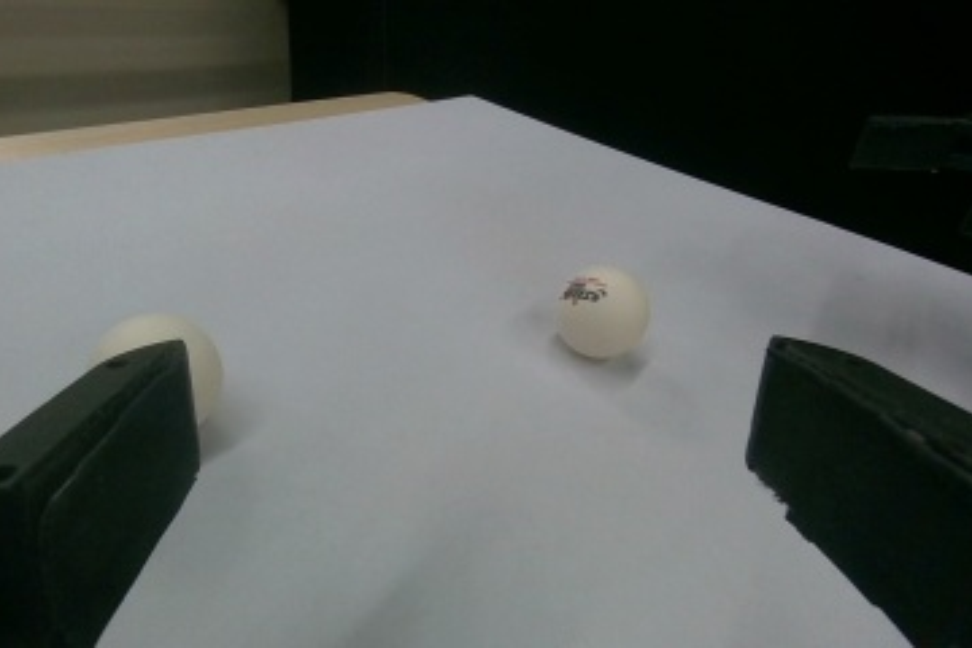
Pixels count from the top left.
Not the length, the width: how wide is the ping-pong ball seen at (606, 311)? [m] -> Approx. 0.037 m
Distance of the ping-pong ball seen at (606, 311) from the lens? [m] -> Approx. 0.236 m
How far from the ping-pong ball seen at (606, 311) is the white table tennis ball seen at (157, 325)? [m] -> Approx. 0.166 m
